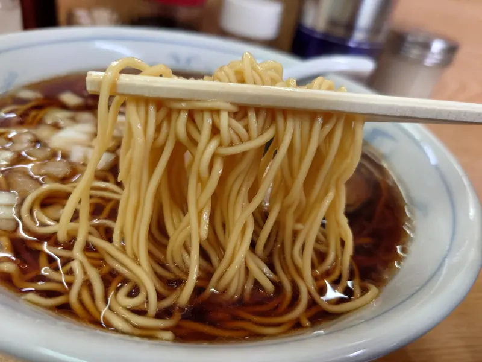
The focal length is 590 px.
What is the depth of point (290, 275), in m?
0.224
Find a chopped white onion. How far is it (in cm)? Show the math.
Location: (73, 136)
Edge pixels: (49, 144), (95, 130)
Size in the image = √((95 − 49)² + (144 − 130)²) = 48 px
Actual size ≈ 2.2 cm
Distance from the camera = focal length × actual size / size in the image = 590 × 2.2 / 48 = 27.0 cm
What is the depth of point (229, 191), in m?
0.215
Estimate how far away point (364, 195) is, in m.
0.266
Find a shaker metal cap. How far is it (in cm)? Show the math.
Location: (422, 46)
Edge pixels: (387, 38), (455, 53)
Size in the image = √((455 − 387)² + (53 − 38)²) = 70 px
Actual size ≈ 4.2 cm
Distance from the camera = focal length × actual size / size in the image = 590 × 4.2 / 70 = 35.4 cm
